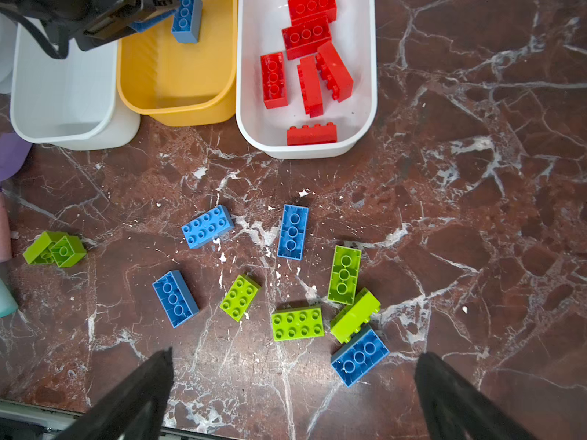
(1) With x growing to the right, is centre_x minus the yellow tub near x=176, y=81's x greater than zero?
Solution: Yes.
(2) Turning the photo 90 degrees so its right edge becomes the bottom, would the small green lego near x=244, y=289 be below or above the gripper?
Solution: Above.
